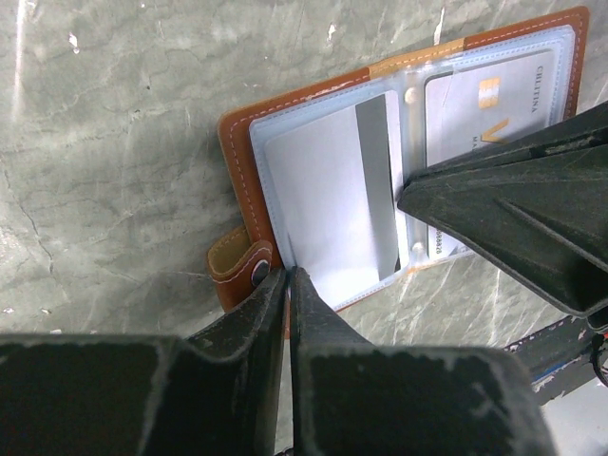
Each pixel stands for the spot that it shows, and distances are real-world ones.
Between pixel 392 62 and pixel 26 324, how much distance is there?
152mm

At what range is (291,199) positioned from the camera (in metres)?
0.134

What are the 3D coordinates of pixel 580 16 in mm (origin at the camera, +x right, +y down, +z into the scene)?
(112, -87, 149)

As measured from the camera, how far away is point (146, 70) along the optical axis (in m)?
0.104

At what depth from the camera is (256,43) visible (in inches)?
4.49

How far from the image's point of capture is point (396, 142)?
146 millimetres

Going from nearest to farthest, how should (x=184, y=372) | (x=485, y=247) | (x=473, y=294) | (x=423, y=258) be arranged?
(x=184, y=372) → (x=485, y=247) → (x=423, y=258) → (x=473, y=294)

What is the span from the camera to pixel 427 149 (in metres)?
0.154

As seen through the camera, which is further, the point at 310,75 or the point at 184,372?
the point at 310,75

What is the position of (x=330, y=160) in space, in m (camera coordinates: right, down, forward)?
(0.010, -0.026, 0.135)

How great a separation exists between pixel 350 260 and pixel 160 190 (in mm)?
82

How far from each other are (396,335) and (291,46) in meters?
0.161

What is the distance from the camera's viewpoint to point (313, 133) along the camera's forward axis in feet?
0.420

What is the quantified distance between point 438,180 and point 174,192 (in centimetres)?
9.8

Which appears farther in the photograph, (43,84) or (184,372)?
(43,84)

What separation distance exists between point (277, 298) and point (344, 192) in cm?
5.5

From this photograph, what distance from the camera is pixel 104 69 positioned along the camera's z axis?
0.099 m

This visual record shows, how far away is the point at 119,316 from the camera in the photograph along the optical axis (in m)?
0.130

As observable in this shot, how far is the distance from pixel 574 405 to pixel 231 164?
0.514 m

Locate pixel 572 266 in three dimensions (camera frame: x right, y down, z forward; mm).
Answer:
(101, 14, 138)

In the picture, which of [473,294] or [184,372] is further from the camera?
[473,294]

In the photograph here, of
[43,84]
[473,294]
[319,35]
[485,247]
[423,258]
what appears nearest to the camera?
[43,84]

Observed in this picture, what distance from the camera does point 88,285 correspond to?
0.121 meters
